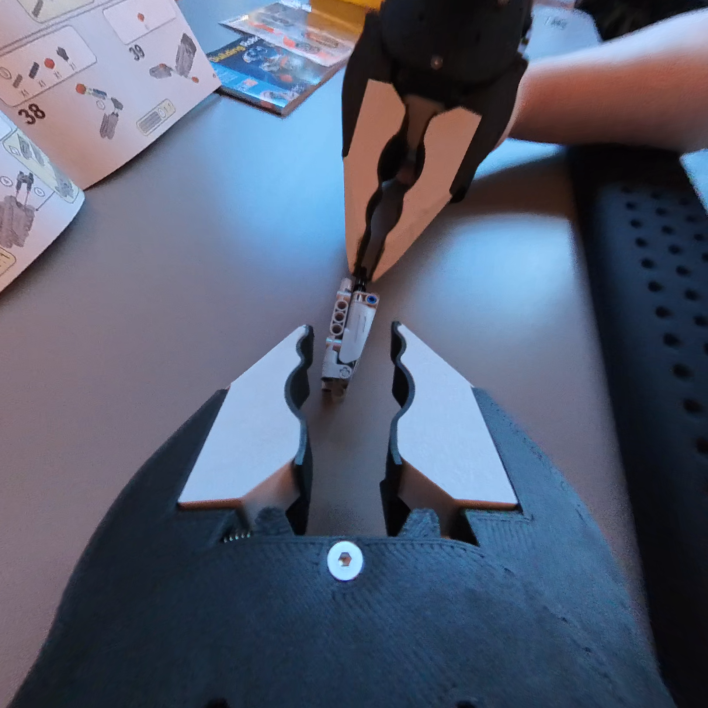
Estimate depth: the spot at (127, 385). About 6.3 inches.
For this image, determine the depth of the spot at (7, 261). The spot at (7, 261) sits about 6.7 inches away.
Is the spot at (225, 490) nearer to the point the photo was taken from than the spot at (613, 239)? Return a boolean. True
